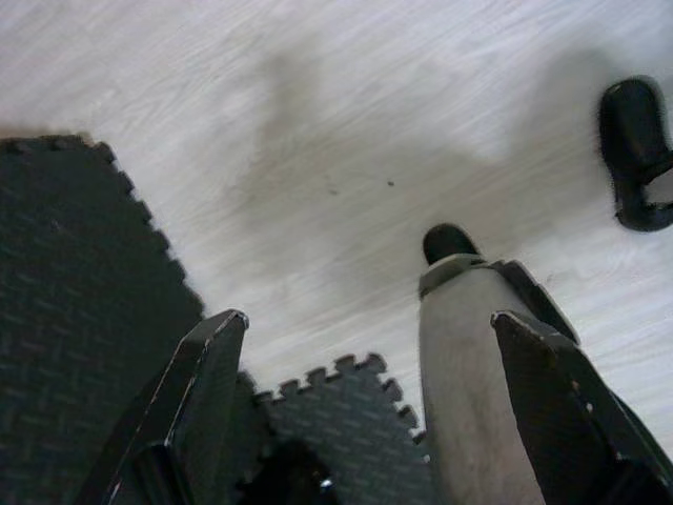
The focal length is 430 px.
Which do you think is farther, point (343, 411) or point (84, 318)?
point (343, 411)

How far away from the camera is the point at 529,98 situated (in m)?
0.553

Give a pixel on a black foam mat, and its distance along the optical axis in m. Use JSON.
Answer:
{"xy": [73, 315], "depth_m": 0.482}

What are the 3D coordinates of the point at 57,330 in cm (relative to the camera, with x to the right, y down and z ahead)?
(-30.4, 8.5, 45.9)

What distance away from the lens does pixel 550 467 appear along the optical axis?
3.36 inches

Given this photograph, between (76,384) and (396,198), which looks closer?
(76,384)

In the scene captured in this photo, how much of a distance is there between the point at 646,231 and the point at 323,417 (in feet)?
1.771

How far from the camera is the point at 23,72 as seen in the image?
25.92 inches

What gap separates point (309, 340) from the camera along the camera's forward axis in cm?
67.6

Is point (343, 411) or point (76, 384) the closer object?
point (76, 384)

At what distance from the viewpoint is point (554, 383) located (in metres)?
0.082

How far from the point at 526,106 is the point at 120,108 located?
0.578 m

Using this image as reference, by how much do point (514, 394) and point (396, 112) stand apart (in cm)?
52.5

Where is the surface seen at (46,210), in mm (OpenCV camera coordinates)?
(-355, -50, 517)

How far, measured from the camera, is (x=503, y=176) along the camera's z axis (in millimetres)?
580

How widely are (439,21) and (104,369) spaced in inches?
22.96

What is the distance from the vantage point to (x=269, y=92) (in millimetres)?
593

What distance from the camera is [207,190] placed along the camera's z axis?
644 mm
